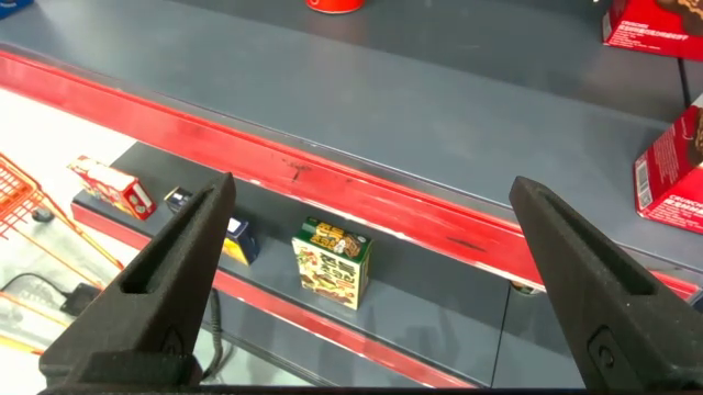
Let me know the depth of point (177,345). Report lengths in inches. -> approximately 3.2 in
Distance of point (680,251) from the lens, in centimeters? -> approximately 23.4 cm
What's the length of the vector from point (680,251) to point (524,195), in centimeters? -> approximately 20.1 cm
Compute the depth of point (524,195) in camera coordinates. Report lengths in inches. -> approximately 4.6 in
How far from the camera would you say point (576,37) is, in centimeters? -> approximately 38.9 cm
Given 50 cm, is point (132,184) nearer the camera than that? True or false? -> false
